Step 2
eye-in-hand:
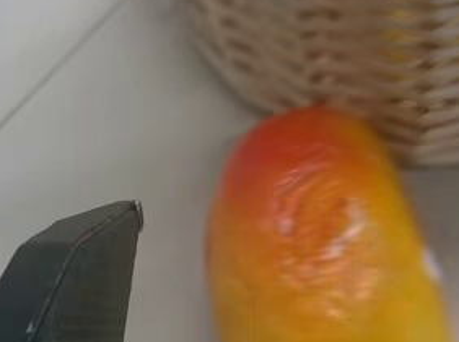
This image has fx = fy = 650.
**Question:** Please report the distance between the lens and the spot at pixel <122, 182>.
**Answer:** From where the picture was taken, the spot at pixel <122, 182> is about 9 inches away.

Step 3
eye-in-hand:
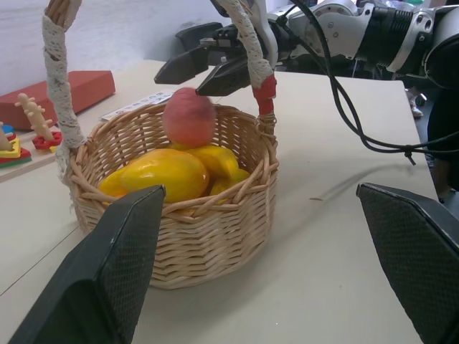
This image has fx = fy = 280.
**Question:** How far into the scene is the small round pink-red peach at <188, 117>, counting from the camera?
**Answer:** The small round pink-red peach at <188, 117> has a depth from the camera of 12 inches.

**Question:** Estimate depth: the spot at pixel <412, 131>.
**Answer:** The spot at pixel <412, 131> sits 19 inches from the camera.

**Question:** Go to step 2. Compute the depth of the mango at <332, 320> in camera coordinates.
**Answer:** The range from the camera to the mango at <332, 320> is 5 inches.

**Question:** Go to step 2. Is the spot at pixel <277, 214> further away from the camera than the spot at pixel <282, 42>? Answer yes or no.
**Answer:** no

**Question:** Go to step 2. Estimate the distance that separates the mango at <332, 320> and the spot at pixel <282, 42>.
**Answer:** Measured in 3D, the distance from the mango at <332, 320> to the spot at pixel <282, 42> is 3 inches.

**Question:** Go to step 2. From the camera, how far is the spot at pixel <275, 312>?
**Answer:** The range from the camera to the spot at pixel <275, 312> is 6 inches.

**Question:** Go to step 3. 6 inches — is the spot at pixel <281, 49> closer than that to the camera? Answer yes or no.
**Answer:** no

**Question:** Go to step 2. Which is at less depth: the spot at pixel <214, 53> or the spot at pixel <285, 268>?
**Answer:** Between the spot at pixel <214, 53> and the spot at pixel <285, 268>, the one that comes first in depth is the spot at pixel <285, 268>.

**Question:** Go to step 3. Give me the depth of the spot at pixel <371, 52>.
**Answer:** In camera coordinates, the spot at pixel <371, 52> has a depth of 12 inches.

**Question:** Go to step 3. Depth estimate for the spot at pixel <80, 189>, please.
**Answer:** The spot at pixel <80, 189> has a depth from the camera of 9 inches.

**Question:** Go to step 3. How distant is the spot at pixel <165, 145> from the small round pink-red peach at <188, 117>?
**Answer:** The direct distance between the small round pink-red peach at <188, 117> and the spot at pixel <165, 145> works out to 3 inches.

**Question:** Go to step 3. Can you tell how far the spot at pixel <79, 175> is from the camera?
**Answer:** Looking through the camera, the spot at pixel <79, 175> is about 9 inches away.

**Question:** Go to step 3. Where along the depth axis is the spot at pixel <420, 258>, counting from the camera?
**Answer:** From the lens, the spot at pixel <420, 258> is about 3 inches away.

